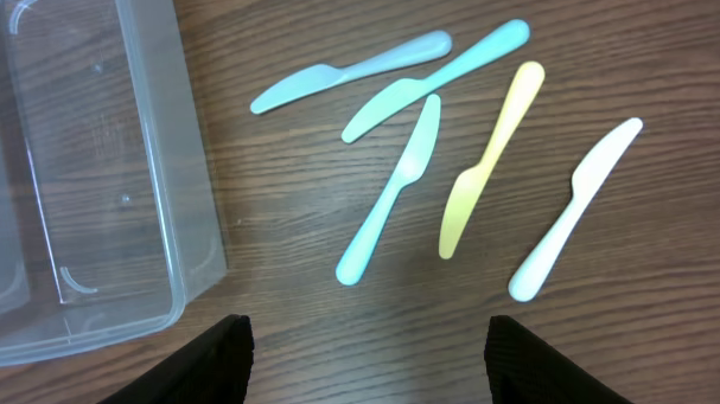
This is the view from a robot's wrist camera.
Q: Does pixel x=137, y=284 lie beyond 20 centimeters of the camera? (yes/no)
A: yes
Q: In this image, which is closer: pixel x=244, y=331 or pixel x=458, y=265?
A: Closer: pixel x=244, y=331
Q: I'd like the distance from the camera to pixel x=620, y=33. I need it in cm.
A: Somewhere near 30.4 centimeters.
Q: Tell me how far it is between pixel x=620, y=33 and pixel x=244, y=331. I need it in cm.
A: Straight line: 35.8 centimeters.
Q: Calculate the distance from pixel x=458, y=265 to pixel x=171, y=62. I need it in cm.
A: Roughly 28.3 centimeters.
Q: Work out how far pixel x=522, y=180 is from the camera's viewpoint. I need it in cm.
A: Looks like 31.4 centimeters.
